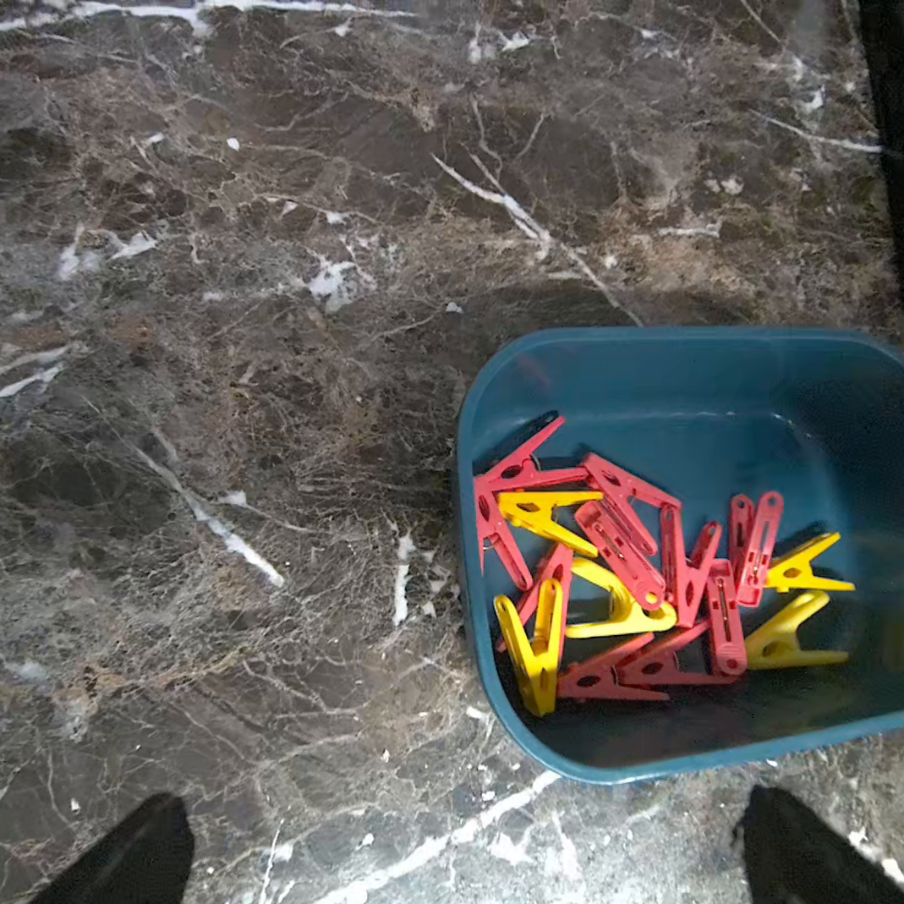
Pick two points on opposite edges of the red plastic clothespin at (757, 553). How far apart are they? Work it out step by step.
Physical size ≈ 4.6 cm
Opposite edges: (757, 510), (757, 605)
Size in the image = 605 - 510 = 95 px
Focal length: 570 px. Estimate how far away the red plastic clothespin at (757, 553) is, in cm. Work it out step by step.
Distance from the camera = focal length × physical size / size in the image = 570 × 4.6 / 95 = 27.6 cm
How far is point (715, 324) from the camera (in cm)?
33.9
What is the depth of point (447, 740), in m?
0.256
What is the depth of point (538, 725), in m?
0.244
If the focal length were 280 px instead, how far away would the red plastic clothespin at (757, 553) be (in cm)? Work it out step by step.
Distance from the camera = focal length × physical size / size in the image = 280 × 4.6 / 95 = 13.6 cm
